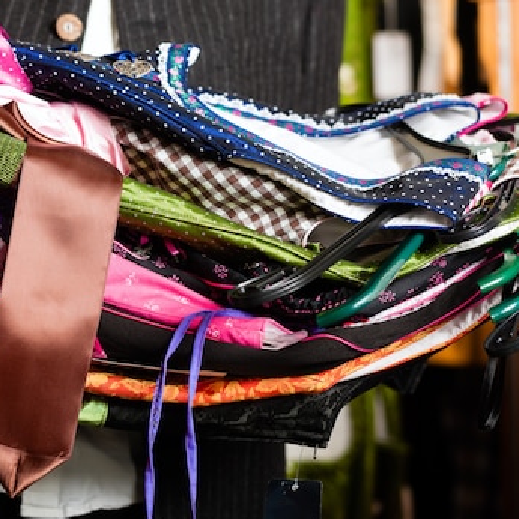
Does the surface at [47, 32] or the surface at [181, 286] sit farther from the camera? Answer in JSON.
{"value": "surface at [47, 32]"}
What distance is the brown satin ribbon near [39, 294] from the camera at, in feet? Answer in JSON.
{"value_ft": 4.4}
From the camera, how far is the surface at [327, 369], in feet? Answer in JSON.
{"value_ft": 4.5}
